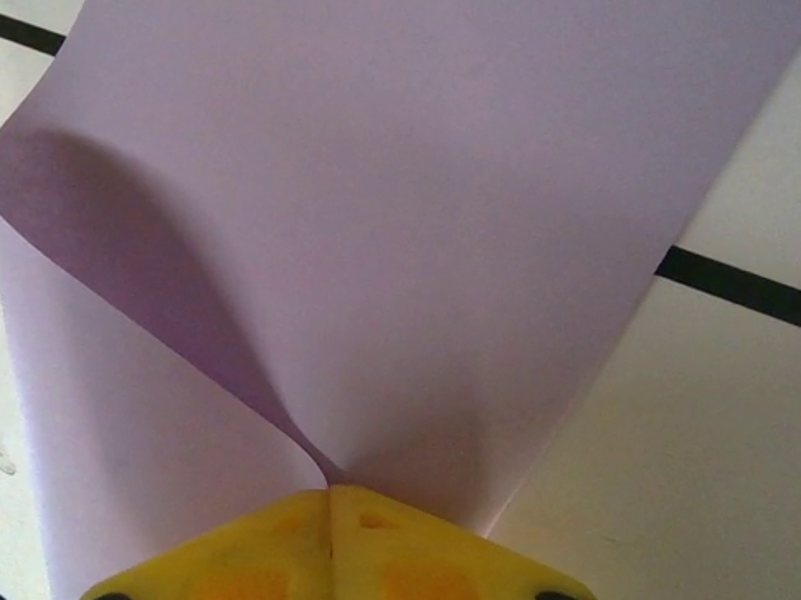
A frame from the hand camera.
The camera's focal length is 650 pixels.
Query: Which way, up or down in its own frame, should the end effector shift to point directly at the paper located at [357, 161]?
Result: Up
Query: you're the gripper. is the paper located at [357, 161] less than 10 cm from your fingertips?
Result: Yep
